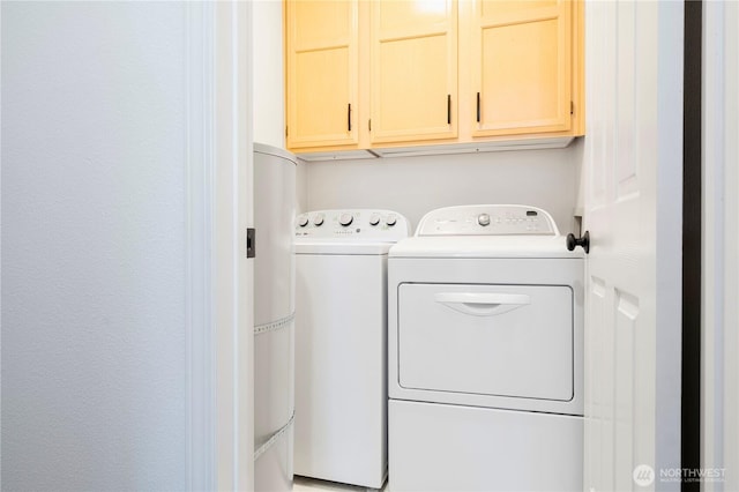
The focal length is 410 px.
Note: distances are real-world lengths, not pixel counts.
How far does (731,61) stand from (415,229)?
1928 millimetres

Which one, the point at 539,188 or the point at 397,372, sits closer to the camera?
the point at 397,372

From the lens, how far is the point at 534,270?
4.53 ft

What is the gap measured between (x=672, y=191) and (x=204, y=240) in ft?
2.37

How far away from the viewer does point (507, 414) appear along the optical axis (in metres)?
1.40

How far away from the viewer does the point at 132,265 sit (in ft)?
2.66

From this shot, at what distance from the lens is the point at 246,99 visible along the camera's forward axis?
0.81 metres

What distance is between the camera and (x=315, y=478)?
1694 millimetres

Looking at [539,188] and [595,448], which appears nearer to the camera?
[595,448]

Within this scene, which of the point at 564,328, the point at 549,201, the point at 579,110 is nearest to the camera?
the point at 564,328

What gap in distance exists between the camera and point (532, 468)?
1384 millimetres

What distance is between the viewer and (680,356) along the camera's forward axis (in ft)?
1.75

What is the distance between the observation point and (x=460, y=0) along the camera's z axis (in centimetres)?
195

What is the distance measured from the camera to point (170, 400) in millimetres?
782

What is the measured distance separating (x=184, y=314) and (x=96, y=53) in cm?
57

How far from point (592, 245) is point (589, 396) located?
1.39ft

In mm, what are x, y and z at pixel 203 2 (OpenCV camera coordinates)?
(-299, -439, 743)

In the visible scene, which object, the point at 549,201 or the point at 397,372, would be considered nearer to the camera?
the point at 397,372

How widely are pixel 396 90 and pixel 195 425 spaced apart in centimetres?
177

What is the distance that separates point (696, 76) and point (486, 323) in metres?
1.00

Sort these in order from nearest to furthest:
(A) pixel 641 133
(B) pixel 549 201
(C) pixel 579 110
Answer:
(A) pixel 641 133, (C) pixel 579 110, (B) pixel 549 201

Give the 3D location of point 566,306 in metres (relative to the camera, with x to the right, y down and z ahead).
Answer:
(0.65, 0.20, 1.35)

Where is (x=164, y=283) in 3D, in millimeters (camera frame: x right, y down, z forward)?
(-389, 71, 781)
